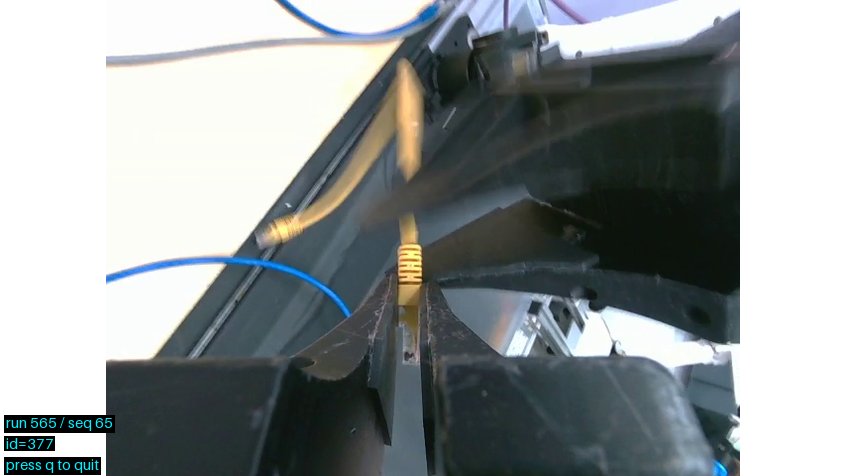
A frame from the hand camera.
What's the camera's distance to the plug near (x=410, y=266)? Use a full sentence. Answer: The plug near (x=410, y=266) lies at roughly 14.4 centimeters from the camera.
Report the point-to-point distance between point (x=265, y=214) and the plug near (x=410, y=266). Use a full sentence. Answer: The Euclidean distance from point (x=265, y=214) to the plug near (x=410, y=266) measures 26.5 centimeters.
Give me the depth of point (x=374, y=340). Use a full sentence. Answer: Point (x=374, y=340) lies at roughly 8.6 centimeters from the camera.
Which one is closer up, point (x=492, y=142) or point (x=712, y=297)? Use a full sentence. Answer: Of the two, point (x=492, y=142) and point (x=712, y=297), the one nearest the camera is point (x=712, y=297).
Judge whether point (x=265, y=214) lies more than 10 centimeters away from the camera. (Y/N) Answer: Y.
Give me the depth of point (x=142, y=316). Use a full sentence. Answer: In this image, the depth of point (x=142, y=316) is roughly 29.9 centimeters.
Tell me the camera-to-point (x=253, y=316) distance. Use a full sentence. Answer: Measured from the camera, point (x=253, y=316) is 36.6 centimeters away.
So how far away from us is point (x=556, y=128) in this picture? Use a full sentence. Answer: Along the camera's viewing axis, point (x=556, y=128) is 10.9 centimeters out.
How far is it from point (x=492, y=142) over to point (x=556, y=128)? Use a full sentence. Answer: Taking depth into account, point (x=492, y=142) and point (x=556, y=128) are 2.8 centimeters apart.
